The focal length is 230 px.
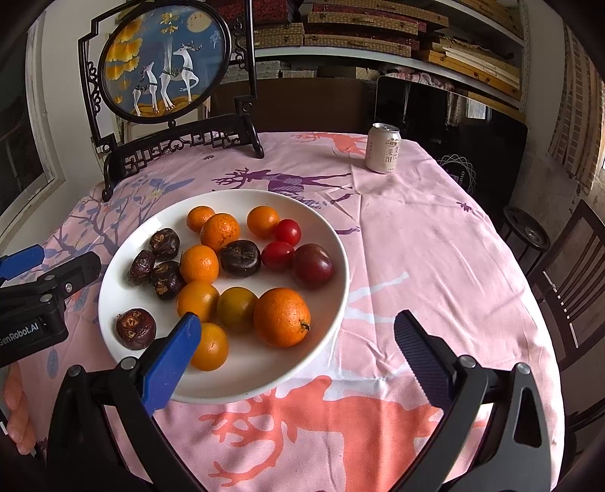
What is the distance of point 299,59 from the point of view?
95.2cm

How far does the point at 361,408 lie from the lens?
0.456ft

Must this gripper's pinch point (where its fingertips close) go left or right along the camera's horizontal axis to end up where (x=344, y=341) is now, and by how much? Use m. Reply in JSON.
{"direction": "right", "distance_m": 0.037}

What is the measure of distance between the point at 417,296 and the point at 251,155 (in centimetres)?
43.5

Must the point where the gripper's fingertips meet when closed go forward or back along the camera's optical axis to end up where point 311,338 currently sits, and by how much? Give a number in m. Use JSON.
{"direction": "forward", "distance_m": 0.031}

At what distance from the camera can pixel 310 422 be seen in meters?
0.13

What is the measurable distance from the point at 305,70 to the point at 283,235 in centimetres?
112.1

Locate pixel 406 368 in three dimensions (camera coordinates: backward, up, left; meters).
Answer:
(-0.158, -0.099, -0.088)

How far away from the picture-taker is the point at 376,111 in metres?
0.90

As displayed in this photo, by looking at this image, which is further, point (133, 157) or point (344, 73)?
point (344, 73)

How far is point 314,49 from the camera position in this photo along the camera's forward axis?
0.81 meters

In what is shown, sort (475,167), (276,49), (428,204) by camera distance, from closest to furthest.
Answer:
1. (428,204)
2. (276,49)
3. (475,167)

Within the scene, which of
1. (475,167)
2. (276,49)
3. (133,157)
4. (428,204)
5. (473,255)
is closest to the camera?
(473,255)

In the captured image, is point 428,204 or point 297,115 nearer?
point 428,204

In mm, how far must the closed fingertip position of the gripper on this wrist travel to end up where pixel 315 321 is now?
54

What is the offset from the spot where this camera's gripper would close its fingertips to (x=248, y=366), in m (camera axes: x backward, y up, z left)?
(-0.030, -0.055, 0.040)

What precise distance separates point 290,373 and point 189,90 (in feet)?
1.76

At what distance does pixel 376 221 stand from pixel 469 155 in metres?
1.08

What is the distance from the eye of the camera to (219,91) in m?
0.99

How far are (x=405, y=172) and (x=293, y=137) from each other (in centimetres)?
30.8

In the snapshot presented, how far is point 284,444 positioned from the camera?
0.399 ft

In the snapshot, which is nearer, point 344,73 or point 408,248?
point 408,248

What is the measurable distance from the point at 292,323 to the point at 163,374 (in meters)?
0.10

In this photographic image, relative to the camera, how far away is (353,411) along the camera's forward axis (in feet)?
0.45

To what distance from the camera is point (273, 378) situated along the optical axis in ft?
0.44

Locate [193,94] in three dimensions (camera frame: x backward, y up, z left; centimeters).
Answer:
(-38.8, 33.1, 23.0)

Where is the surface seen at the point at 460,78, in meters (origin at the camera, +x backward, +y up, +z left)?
(-0.758, 0.895, -0.857)
